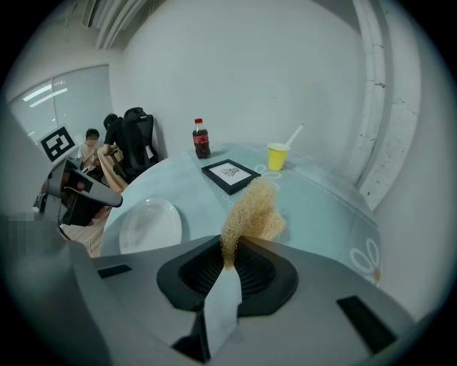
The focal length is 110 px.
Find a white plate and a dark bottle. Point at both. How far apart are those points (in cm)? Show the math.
White plate: pixel (151, 225), depth ≈ 17.7 cm
Dark bottle: pixel (201, 134), depth ≈ 38.5 cm
Offset in the image plane ≈ 27.3 cm
Depth offset = 38.5 - 17.7 = 20.8 cm
Distance = √(offset in the image plane² + depth offset²) = √(27.3² + 20.8²) = 34.3 cm
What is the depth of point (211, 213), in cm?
21.0
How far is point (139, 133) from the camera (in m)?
1.006
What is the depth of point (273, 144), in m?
0.332
